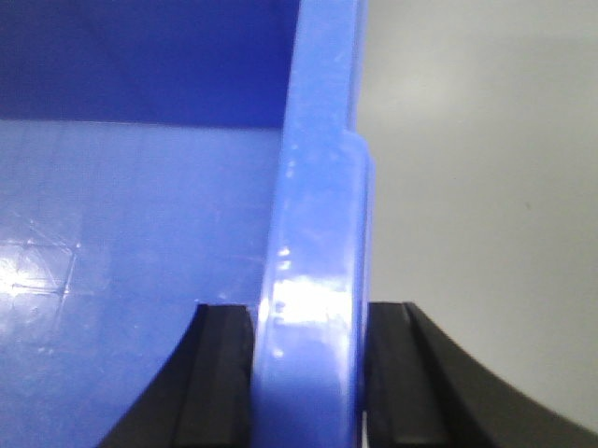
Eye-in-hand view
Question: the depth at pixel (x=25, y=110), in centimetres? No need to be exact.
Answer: approximately 32cm

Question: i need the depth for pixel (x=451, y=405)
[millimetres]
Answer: approximately 74mm

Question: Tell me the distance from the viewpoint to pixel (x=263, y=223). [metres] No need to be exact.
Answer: approximately 0.29m

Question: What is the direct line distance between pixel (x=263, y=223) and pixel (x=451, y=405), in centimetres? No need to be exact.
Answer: approximately 22cm

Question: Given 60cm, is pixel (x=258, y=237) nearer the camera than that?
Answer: yes

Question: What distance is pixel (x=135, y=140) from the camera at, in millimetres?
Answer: approximately 318mm

